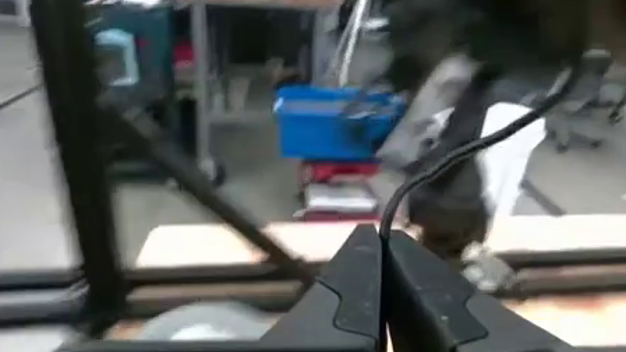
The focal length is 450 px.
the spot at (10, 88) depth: 3.706 m
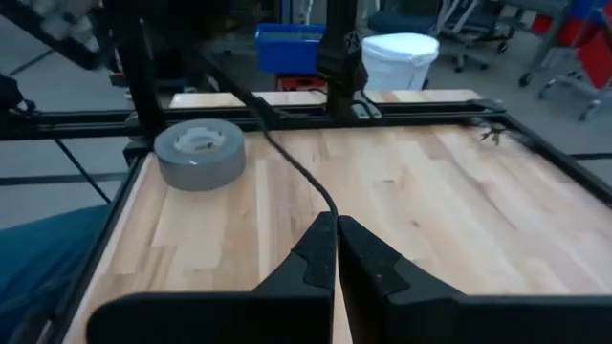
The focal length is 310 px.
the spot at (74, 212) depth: 0.545 m
